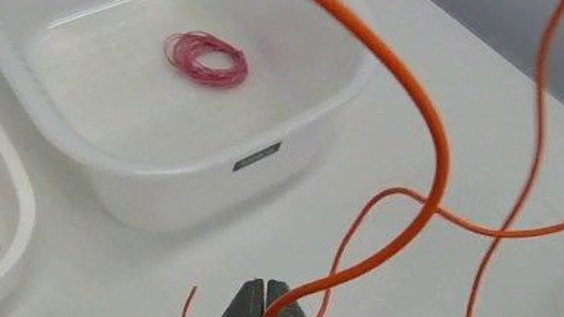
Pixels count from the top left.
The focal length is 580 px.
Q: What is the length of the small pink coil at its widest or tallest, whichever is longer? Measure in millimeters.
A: The length of the small pink coil is about 99 millimeters.
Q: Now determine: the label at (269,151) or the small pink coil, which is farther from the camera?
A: Ranking the label at (269,151) and the small pink coil by depth, the farther comes out as the small pink coil.
